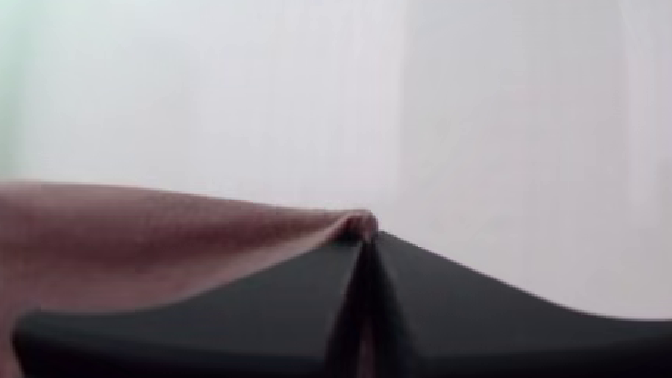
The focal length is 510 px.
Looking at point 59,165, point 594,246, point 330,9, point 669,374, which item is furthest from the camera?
point 59,165

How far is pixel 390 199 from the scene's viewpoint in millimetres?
707

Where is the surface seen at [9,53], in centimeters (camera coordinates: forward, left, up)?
(83.2, 66.0, 24.1)

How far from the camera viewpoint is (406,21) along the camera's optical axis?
0.716m

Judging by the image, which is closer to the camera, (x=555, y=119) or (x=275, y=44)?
(x=555, y=119)

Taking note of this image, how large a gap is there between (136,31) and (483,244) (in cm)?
65.1

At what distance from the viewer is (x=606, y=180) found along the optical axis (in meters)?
0.658

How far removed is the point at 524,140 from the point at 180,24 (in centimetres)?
57.0

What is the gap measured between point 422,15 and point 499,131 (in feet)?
0.681

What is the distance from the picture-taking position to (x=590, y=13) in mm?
673

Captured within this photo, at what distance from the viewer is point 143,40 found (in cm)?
78.0

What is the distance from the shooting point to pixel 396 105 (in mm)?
713

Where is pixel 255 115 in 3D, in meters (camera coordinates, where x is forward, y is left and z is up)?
(0.744, 0.121, 0.108)

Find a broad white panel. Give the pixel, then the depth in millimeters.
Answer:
[490,71], 694 millimeters

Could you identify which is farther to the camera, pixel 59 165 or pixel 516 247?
pixel 59 165

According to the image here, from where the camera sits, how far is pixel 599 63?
26.29 inches

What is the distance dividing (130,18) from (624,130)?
2.699 feet

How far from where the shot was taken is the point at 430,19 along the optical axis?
0.711 metres
